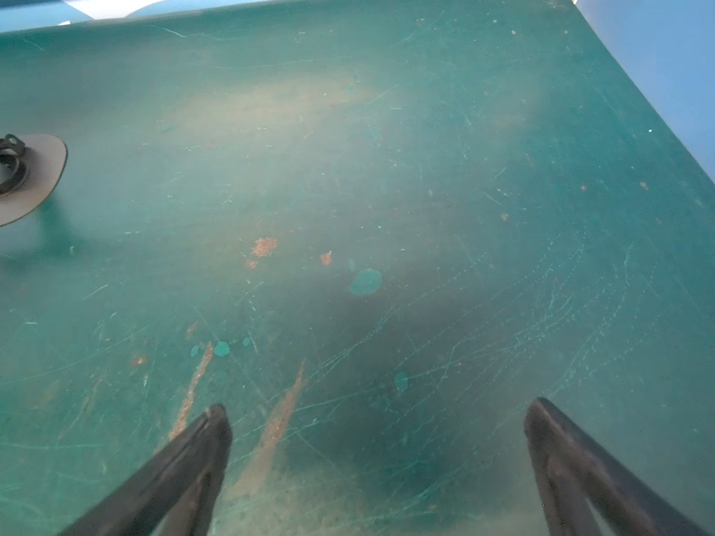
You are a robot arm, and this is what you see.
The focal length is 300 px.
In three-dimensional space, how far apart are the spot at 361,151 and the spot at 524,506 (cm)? 20.5 cm
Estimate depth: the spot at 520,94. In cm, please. 22.3 cm
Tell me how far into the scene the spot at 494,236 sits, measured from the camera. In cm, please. 18.1 cm
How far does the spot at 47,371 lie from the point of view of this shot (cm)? 17.3 cm
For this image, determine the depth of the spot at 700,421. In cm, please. 13.7 cm
